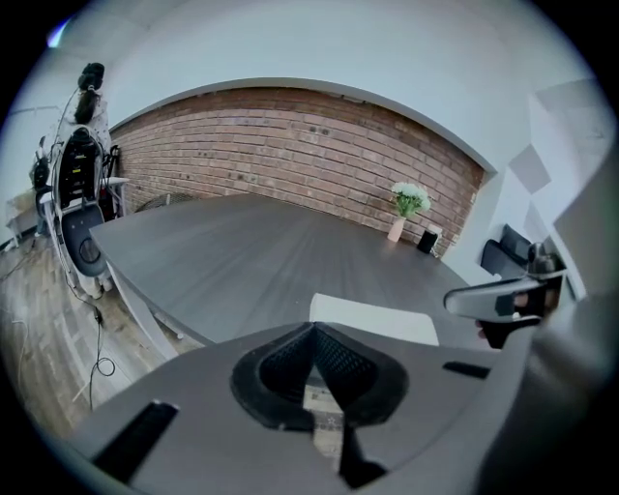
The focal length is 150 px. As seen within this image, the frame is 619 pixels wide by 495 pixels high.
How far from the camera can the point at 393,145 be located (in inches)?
24.90

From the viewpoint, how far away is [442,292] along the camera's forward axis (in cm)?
31.4

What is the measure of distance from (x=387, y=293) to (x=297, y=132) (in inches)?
34.18

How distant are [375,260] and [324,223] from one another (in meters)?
0.273

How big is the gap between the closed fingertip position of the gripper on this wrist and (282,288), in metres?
0.100

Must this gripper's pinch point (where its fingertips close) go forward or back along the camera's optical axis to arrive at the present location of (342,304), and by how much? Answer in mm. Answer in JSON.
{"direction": "forward", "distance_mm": 42}

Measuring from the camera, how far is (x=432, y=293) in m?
0.296

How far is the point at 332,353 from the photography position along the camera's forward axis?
81 millimetres

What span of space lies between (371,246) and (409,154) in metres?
0.620

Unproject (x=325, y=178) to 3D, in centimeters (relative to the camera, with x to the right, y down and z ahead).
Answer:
(7.8, -38.2, 75.7)

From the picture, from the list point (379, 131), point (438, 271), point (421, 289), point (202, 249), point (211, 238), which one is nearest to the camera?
point (202, 249)

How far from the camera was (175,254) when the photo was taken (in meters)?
0.184

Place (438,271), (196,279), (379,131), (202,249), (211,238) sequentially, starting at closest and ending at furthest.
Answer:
1. (196,279)
2. (202,249)
3. (211,238)
4. (438,271)
5. (379,131)

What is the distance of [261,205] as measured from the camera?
0.603 meters

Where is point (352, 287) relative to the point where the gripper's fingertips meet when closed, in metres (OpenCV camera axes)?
(0.063, 0.016, 0.133)

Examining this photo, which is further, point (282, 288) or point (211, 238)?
point (211, 238)

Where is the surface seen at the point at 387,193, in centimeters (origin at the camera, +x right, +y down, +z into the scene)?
(42.4, -30.1, 73.5)

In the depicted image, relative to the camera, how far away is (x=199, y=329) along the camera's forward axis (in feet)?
0.358

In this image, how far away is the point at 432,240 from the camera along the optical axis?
63.6 cm

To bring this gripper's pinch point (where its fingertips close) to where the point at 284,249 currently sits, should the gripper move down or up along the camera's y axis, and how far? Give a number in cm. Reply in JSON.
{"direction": "up", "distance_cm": 4.9}

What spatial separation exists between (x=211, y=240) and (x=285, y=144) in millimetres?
732

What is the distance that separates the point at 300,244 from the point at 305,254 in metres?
0.050

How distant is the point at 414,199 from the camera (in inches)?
21.02

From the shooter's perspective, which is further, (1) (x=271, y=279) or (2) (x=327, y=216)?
(2) (x=327, y=216)

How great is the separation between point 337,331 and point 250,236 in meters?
0.286

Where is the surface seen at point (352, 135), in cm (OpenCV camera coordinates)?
(21.9, -59.6, 65.0)

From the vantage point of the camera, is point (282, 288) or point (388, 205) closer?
point (282, 288)
